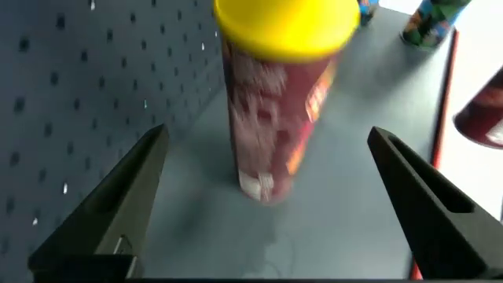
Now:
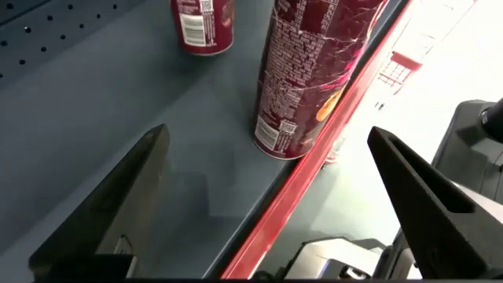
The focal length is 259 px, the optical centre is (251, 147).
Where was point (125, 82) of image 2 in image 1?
[197, 237]
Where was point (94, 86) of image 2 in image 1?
[166, 248]
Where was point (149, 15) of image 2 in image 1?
[199, 141]
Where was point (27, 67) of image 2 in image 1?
hidden
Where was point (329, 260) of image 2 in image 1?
out of view
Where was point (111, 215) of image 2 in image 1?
on the gripper
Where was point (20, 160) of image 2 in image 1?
out of view
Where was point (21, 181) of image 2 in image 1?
out of view
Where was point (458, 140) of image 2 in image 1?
out of view
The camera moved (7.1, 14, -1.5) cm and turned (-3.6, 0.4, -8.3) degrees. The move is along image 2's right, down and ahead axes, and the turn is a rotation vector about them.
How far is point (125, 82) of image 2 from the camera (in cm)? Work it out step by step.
Same point in image 1: (197, 237)
Lens distortion: small
Without the rotation = (197, 237) rotated by (3.6, -0.4, 8.3) degrees = (185, 211)
Parallax in y = 211 - 82 = 129 px
Pixels from centre = 211 - 147 = 64 px
Depth = (focal length * move down - pixels from centre * move ahead) / parallax = (259 * 14 - 64 * (-1.5)) / 129 = (3626 - (-96)) / 129 = 3722 / 129 = 28.9 cm
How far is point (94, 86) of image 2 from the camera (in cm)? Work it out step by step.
Same point in image 1: (166, 248)
Lens distortion: small
Without the rotation = (166, 248) rotated by (3.6, -0.4, 8.3) degrees = (153, 217)
Parallax in y = 217 - 86 = 131 px
Pixels from centre = 217 - 147 = 70 px
Depth = (focal length * move down - pixels from centre * move ahead) / parallax = (259 * 14 - 70 * (-1.5)) / 131 = (3626 - (-105)) / 131 = 3731 / 131 = 28.5 cm
